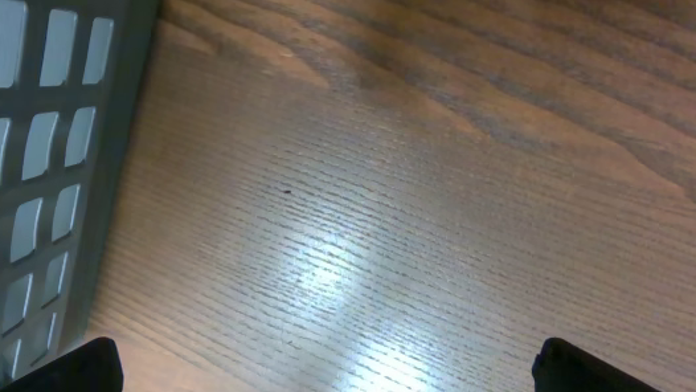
[request] Compare the depth of the spot at (241, 212) and the spot at (569, 12). Which is farther?
[a] the spot at (569, 12) [b] the spot at (241, 212)
[reply] [b] the spot at (241, 212)
[request] how far away is the spot at (241, 212) from the spot at (279, 205)
[reply] 0.022 m
[request] how far away is the spot at (316, 97) from the spot at (569, 12)
[a] 0.036 m [b] 0.064 m [c] 0.111 m [d] 0.194 m
[reply] [c] 0.111 m
[request] Measure how far the spot at (359, 134) and the spot at (645, 239) are from each other.
[a] 0.030 m [b] 0.136 m [c] 0.064 m [d] 0.014 m
[reply] [b] 0.136 m
[request] is the spot at (645, 239) further away than 0.09 m from cam
[a] No [b] Yes
[reply] [b] Yes
[request] The spot at (279, 205): less than 0.28 m from camera?
[a] No [b] Yes
[reply] [b] Yes
[request] How far from the camera would you say the spot at (316, 97) is?
[a] 0.386 m [b] 0.207 m
[reply] [b] 0.207 m
